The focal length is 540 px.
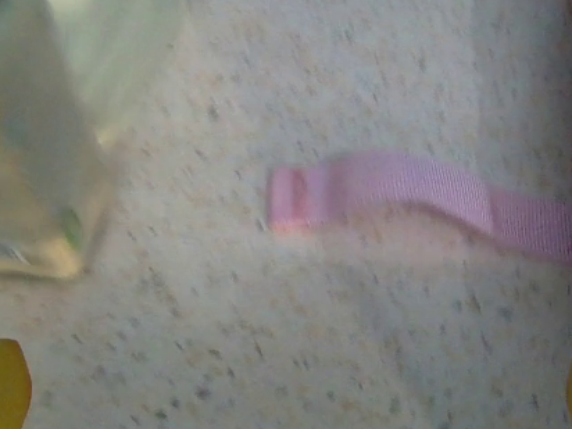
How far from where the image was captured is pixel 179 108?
218 millimetres

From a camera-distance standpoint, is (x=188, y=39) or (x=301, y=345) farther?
(x=188, y=39)

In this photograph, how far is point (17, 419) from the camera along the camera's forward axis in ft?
0.31

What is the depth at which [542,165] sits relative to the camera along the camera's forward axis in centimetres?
20.2

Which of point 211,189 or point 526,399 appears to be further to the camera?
point 211,189

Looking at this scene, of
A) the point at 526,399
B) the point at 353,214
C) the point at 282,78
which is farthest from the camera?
the point at 282,78

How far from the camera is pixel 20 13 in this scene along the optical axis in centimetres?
12.0

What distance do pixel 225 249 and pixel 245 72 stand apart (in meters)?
0.09

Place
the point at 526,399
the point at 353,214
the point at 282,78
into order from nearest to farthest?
1. the point at 526,399
2. the point at 353,214
3. the point at 282,78

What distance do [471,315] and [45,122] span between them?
0.444 feet

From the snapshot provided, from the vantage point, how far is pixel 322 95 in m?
0.22

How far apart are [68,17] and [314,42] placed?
117 mm

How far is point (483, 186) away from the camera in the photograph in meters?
0.20

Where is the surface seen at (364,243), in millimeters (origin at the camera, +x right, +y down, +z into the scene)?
(26, 10, 183)

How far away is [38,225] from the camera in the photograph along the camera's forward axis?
150mm

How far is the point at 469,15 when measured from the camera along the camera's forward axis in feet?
0.84

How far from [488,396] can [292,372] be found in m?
0.06

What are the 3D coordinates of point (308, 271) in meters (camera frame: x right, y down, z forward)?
(0.007, 0.018, 0.177)

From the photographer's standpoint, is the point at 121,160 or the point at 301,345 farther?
the point at 121,160

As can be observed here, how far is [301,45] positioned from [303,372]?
149mm

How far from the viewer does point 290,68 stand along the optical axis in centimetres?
23.3

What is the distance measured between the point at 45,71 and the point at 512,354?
0.15 meters

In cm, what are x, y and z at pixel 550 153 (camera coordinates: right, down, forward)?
(10.2, -2.4, 20.6)
